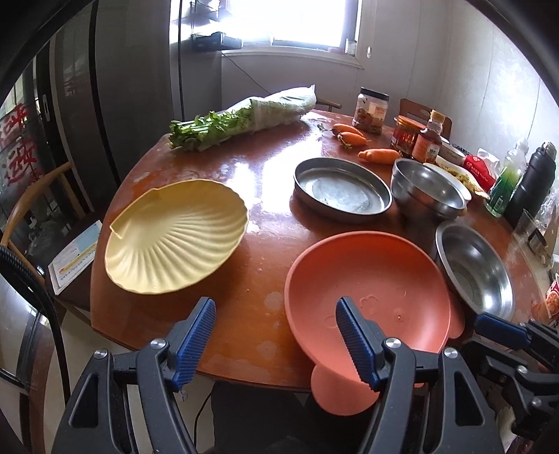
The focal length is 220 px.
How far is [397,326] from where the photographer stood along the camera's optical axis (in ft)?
0.508

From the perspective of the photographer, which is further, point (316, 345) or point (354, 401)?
point (316, 345)

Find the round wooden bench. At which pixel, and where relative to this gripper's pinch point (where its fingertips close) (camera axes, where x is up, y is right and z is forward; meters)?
(266, 182), offset (0.121, -0.016, 0.158)

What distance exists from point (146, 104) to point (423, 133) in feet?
3.330

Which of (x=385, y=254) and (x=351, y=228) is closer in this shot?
(x=385, y=254)

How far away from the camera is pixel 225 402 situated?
29.3 centimetres

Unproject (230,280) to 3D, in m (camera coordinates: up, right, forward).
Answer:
(-0.031, -0.041, 0.181)

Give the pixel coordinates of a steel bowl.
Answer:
(426, 189)

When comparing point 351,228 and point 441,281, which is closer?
point 441,281

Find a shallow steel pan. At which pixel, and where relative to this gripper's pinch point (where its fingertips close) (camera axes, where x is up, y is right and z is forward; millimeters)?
(341, 190), offset (110, 91, 159)

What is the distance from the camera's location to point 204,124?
12.98 inches

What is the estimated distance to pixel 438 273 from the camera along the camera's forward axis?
0.527 ft

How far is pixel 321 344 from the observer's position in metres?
0.136

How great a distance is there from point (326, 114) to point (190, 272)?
735 mm

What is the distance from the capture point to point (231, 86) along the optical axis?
1.115 metres

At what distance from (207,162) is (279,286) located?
0.249 metres

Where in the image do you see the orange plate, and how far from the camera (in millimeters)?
(367, 279), 183 millimeters

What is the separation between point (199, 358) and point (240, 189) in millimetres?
225

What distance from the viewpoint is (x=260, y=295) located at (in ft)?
0.566

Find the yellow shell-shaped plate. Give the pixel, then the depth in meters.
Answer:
[175,241], 0.197 meters

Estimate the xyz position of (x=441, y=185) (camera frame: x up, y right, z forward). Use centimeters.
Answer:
(9.0, 25.3, 25.0)

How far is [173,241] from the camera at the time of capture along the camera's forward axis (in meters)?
0.197
